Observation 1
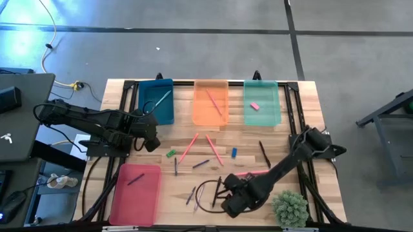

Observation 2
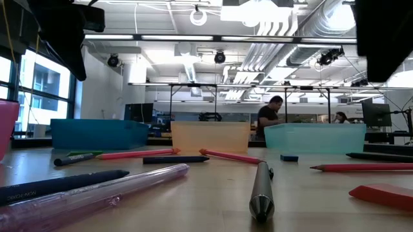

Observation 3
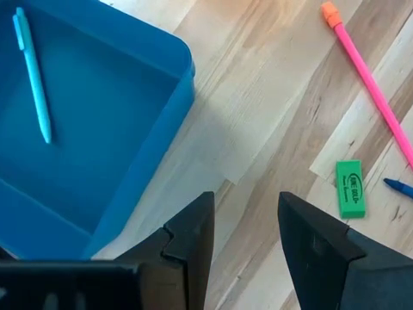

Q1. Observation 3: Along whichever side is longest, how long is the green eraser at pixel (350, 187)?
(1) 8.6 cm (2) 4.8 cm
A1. 2

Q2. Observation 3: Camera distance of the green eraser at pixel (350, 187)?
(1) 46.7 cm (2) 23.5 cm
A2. 2

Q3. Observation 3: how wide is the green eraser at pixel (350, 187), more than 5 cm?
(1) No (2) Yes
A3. 1

